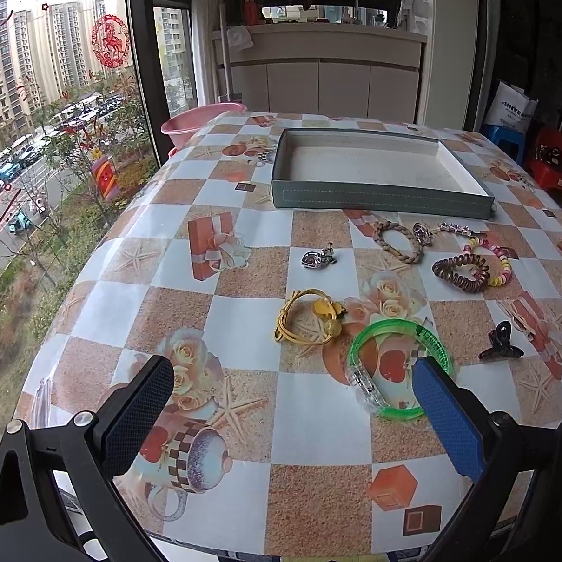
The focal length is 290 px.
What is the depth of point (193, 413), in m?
0.172
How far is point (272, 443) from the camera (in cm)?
16.1
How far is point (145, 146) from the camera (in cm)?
112.1
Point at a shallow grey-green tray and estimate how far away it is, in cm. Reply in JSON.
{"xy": [382, 200], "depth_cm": 32.1}
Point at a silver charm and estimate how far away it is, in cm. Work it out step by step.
Pixel: (318, 259)
Endpoints: (302, 265), (334, 252)
Apparent size = sqrt((334 - 302)^2 + (265 - 252)^2) = 35 px
Physical size: about 3.4 cm
Depth = focal length * physical size / apparent size = 290 * 3.4 / 35 = 28.2 cm
